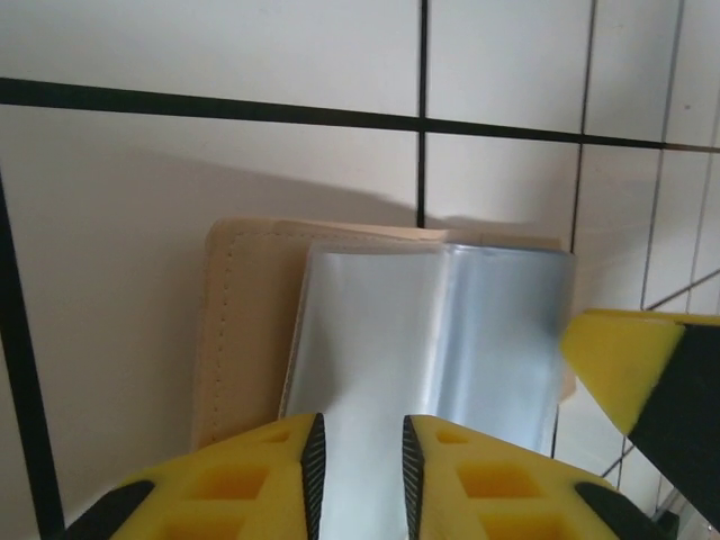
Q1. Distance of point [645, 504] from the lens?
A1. 0.350 metres

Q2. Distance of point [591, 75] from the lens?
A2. 0.185 metres

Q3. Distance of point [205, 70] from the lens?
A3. 0.087 metres

